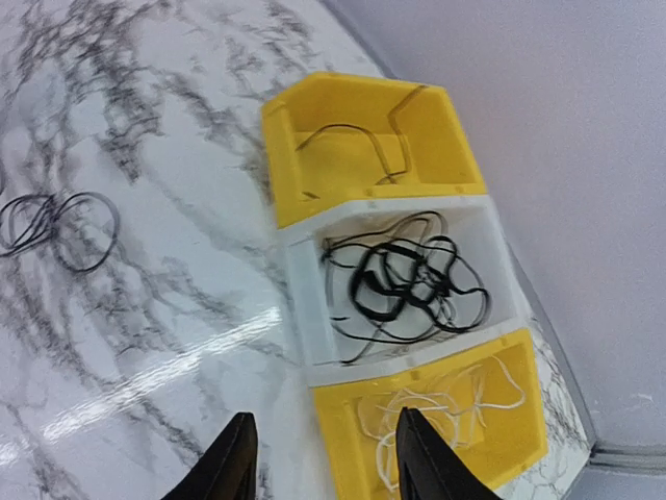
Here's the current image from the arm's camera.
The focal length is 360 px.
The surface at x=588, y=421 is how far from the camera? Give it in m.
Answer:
I'd estimate 0.365m.
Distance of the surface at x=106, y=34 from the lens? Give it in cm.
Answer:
Depth: 31.6cm.
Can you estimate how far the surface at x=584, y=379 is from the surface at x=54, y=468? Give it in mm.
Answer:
approx 583mm
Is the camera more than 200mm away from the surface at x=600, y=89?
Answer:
yes
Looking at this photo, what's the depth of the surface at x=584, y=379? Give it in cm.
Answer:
Its depth is about 36.8cm.
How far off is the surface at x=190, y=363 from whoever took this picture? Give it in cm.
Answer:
Somewhere near 25.1cm.
